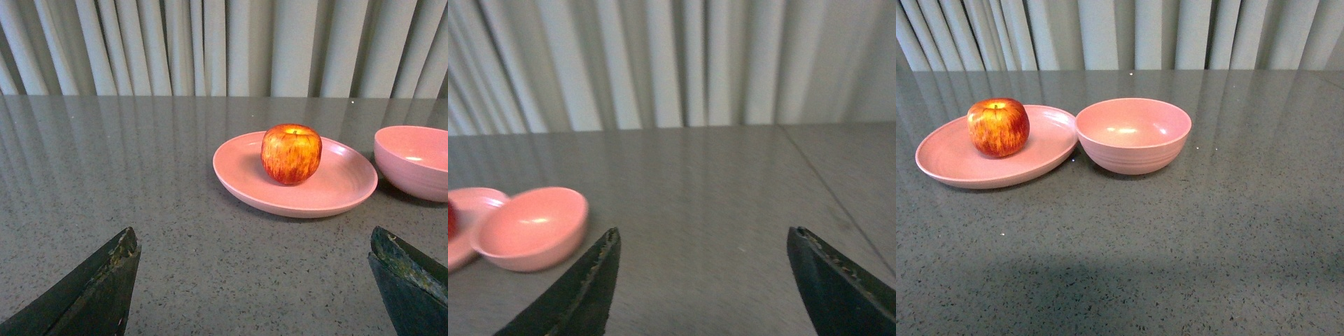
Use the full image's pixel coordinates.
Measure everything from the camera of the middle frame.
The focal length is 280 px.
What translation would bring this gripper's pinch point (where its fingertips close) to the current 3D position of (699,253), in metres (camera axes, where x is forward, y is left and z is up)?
(0.275, -0.028, -0.089)

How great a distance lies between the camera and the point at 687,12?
1.960 ft

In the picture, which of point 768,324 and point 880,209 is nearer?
point 768,324

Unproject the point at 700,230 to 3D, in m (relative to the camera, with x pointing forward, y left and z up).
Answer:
(0.414, -0.043, -0.088)

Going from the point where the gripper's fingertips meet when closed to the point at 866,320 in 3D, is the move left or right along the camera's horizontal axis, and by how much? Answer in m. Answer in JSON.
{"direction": "right", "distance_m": 0.037}

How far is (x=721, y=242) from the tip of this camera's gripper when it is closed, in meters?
0.307

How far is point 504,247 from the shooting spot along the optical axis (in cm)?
37.2

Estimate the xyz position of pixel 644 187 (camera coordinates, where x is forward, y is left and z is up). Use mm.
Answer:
(524, 51, -30)

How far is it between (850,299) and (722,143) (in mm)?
607

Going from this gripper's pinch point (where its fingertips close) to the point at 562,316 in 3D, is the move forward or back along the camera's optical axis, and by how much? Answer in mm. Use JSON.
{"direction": "back", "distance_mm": 40}

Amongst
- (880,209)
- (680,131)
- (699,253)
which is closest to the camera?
(699,253)

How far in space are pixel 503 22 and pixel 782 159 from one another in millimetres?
678

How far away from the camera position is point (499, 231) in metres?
0.383

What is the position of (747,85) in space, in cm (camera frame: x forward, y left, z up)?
(70.6, -19.0, 21.8)

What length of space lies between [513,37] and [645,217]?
1.751 feet

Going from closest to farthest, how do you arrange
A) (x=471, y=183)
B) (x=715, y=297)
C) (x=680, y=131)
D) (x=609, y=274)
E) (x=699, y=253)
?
(x=609, y=274) → (x=715, y=297) → (x=699, y=253) → (x=471, y=183) → (x=680, y=131)

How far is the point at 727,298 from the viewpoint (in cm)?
31.6

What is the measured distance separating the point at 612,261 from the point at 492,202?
0.485 m

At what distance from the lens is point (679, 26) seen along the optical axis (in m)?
0.628

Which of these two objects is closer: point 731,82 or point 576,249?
point 576,249

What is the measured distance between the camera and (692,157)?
0.614 m

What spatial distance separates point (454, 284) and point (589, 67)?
1.714ft

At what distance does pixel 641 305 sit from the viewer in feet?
1.029

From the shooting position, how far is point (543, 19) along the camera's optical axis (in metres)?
0.616

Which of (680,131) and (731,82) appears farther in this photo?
(680,131)

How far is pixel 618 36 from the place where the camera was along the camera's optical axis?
0.626m

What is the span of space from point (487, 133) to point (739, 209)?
2.411 feet
